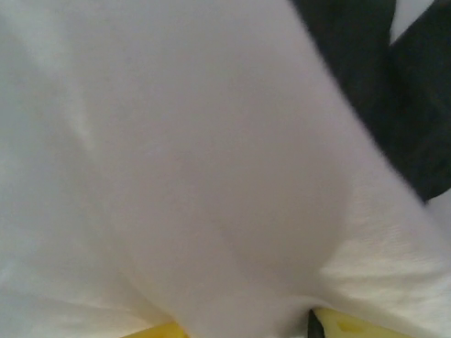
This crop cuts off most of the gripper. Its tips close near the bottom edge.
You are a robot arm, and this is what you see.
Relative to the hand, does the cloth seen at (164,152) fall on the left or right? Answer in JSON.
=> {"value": "left"}
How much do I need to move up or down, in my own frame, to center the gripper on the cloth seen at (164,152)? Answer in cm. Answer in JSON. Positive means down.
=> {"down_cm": -4.2}
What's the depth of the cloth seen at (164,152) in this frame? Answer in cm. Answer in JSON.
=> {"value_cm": 9.1}
